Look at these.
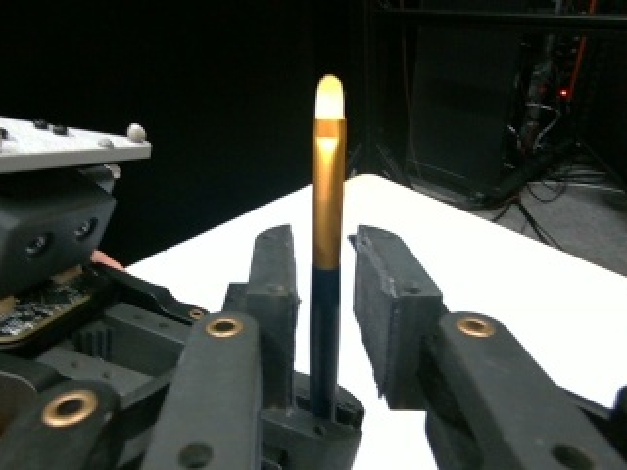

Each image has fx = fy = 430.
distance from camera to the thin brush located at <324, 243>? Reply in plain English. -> The distance between the lens and the thin brush located at <324, 243> is 0.08 m.
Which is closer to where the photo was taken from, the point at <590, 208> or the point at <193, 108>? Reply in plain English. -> Of the point at <590, 208> and the point at <193, 108>, the shallower in depth is the point at <193, 108>.
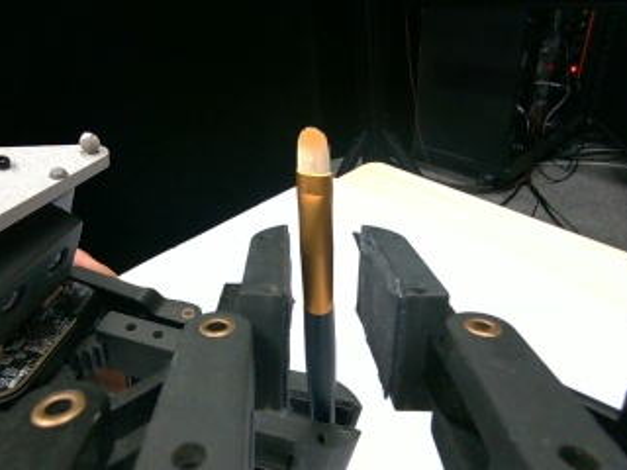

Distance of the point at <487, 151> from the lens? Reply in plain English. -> The distance from the camera to the point at <487, 151> comes out to 1.63 m.
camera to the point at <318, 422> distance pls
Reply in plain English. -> The distance from the camera to the point at <318, 422> is 0.12 m.
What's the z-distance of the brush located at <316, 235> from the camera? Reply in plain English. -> The distance from the camera to the brush located at <316, 235> comes out to 0.08 m.
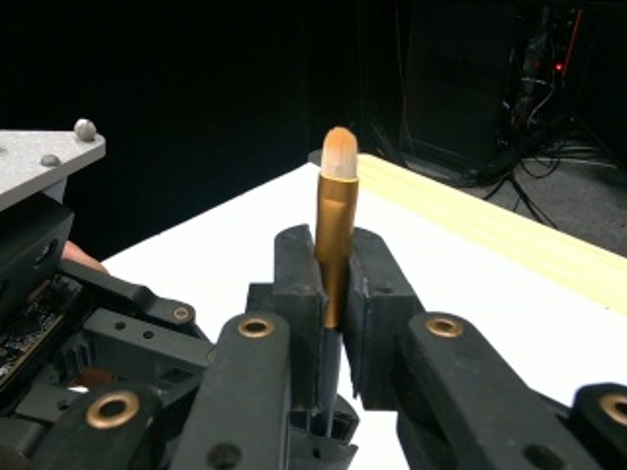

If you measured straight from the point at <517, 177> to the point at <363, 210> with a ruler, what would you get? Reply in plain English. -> Between the point at <517, 177> and the point at <363, 210>, the distance is 1.45 m.
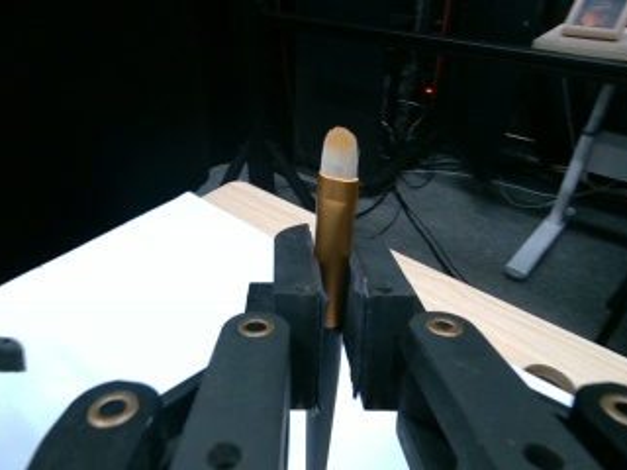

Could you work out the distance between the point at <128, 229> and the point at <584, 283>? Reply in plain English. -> Straight-line distance, the point at <128, 229> to the point at <584, 283>: 1.42 m.
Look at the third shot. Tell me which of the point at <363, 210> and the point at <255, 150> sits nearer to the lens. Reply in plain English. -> In the depth comparison of the point at <363, 210> and the point at <255, 150>, the closer one is the point at <363, 210>.
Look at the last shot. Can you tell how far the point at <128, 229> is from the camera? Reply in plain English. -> The point at <128, 229> is at a depth of 0.60 m.
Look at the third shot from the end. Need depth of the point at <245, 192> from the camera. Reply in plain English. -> The point at <245, 192> sits 1.45 m from the camera.
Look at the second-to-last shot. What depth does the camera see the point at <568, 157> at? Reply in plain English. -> The distance between the lens and the point at <568, 157> is 1.80 m.
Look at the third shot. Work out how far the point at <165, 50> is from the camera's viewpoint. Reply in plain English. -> The distance from the camera to the point at <165, 50> comes out to 1.10 m.
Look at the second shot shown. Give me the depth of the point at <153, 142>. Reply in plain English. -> The point at <153, 142> lies at roughly 1.14 m from the camera.
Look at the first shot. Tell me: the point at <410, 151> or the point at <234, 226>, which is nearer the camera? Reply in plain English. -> Between the point at <410, 151> and the point at <234, 226>, the one closer to the camera is the point at <234, 226>.
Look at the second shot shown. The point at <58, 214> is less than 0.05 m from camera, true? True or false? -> False.
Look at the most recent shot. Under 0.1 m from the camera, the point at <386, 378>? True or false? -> True.
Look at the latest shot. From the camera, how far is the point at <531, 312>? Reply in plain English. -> From the lens, the point at <531, 312> is about 1.33 m away.
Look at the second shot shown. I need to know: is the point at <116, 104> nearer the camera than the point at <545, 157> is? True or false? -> True.
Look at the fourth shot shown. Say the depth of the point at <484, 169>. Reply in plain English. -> The distance from the camera to the point at <484, 169> comes out to 1.75 m.
